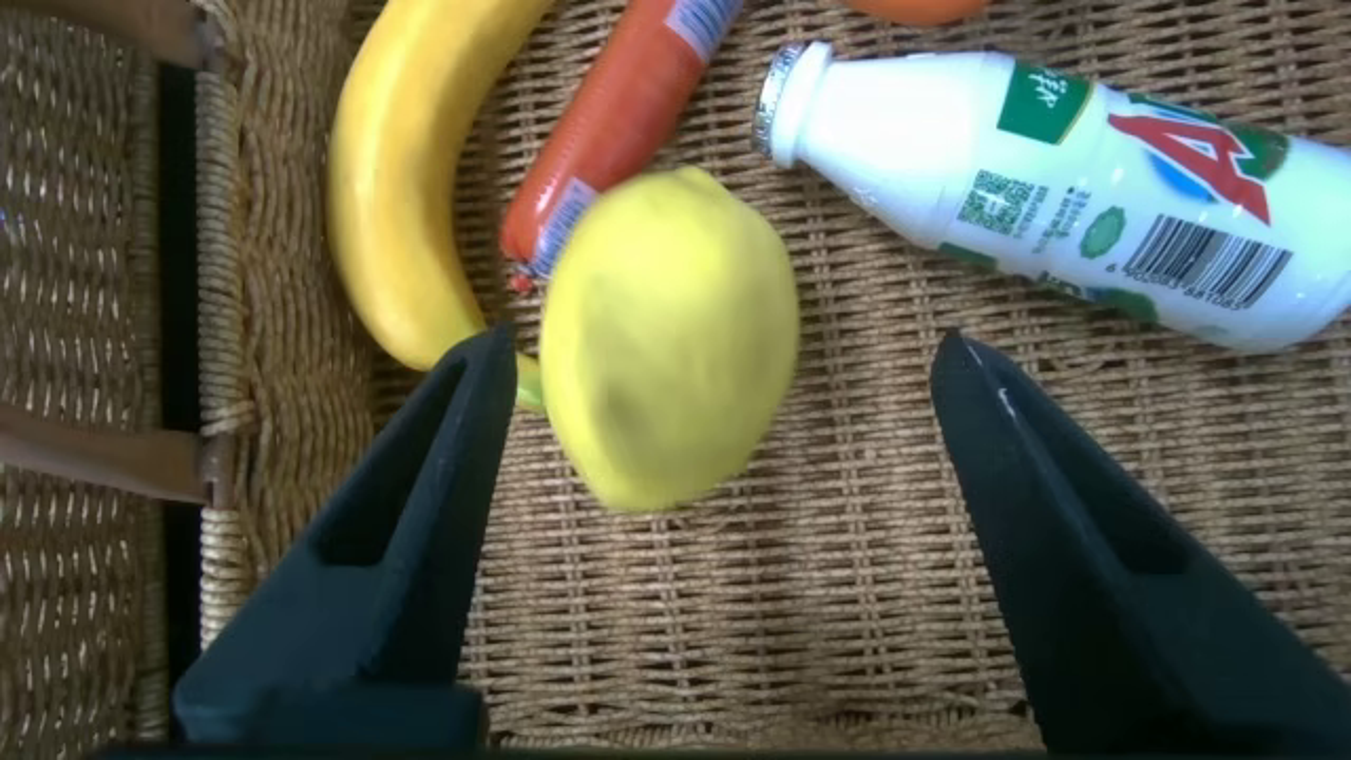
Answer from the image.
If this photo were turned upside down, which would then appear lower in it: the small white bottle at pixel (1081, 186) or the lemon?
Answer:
the small white bottle
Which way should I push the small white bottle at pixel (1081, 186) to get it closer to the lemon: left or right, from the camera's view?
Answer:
left
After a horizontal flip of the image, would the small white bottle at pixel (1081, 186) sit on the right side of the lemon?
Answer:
no
